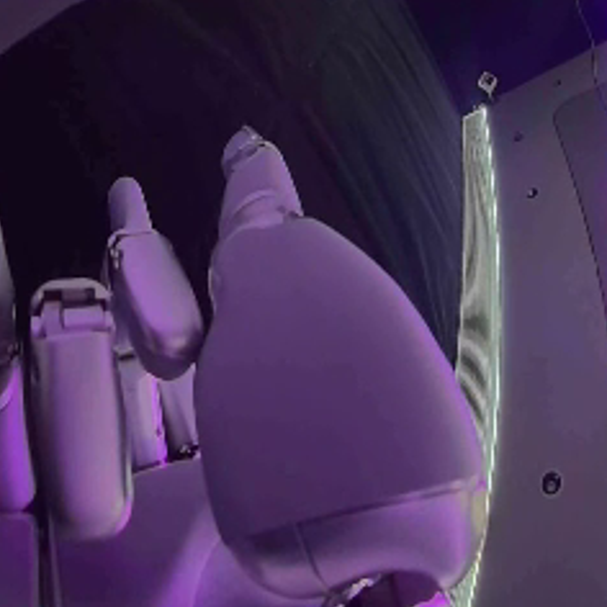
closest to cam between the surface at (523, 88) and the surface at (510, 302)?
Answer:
The surface at (510, 302)
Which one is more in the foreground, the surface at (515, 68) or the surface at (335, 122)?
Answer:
The surface at (335, 122)
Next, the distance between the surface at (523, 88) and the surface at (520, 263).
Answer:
Roughly 6 ft
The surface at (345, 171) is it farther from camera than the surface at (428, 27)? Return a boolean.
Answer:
False
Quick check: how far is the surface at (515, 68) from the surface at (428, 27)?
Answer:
Roughly 3 ft
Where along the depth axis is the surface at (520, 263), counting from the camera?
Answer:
Roughly 6 ft
